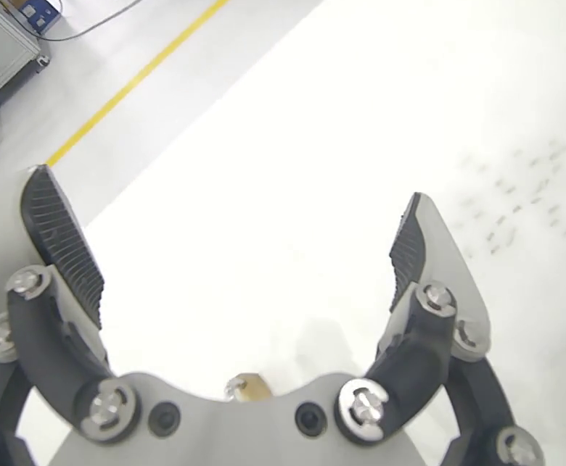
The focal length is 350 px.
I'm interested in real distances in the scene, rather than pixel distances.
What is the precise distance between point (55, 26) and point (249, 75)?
12.135ft

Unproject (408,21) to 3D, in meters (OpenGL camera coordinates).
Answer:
(0.145, 0.240, -0.377)

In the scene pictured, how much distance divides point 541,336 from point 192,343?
0.883 ft

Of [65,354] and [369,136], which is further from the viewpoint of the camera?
[369,136]

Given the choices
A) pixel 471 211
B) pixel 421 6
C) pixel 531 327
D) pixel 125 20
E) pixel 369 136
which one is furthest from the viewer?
pixel 125 20

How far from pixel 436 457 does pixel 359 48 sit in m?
0.384

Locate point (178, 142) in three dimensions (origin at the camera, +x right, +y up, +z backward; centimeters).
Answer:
(-13.7, 11.9, -43.8)

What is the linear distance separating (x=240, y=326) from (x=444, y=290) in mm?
250

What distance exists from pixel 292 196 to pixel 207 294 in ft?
0.416

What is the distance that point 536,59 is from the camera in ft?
1.023

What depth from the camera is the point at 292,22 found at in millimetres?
1527

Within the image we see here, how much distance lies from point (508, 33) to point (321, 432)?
0.410 m

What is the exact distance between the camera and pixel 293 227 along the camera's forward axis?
13.28 inches

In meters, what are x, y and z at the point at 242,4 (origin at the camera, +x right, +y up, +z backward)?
(-0.212, 1.254, -1.739)

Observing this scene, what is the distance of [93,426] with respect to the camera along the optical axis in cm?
5.7

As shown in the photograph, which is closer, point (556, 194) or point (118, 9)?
point (556, 194)

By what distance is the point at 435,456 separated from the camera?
0.814 ft

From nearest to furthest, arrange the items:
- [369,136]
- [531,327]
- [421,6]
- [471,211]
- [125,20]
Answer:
[531,327]
[471,211]
[369,136]
[421,6]
[125,20]

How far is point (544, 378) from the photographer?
243 millimetres

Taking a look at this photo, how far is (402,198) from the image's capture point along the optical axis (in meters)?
0.311

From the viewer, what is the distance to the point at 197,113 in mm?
1546

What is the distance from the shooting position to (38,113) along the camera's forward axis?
2.203 meters

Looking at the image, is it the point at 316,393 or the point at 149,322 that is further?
the point at 149,322
